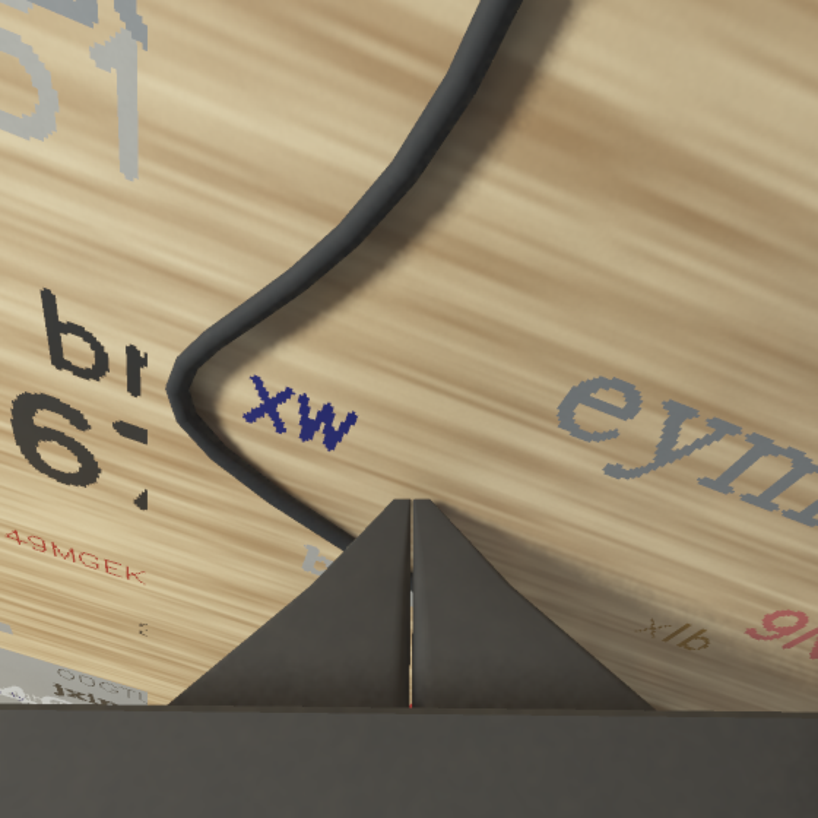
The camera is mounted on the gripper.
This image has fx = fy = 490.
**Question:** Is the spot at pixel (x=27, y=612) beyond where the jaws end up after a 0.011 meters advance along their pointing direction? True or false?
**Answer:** true

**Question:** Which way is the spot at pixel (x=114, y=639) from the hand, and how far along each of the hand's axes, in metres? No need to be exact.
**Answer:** left 0.09 meters, down 0.08 meters, forward 0.02 meters

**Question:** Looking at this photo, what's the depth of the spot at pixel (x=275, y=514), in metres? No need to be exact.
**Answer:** 0.10 meters

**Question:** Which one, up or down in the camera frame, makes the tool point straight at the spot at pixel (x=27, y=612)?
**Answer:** down

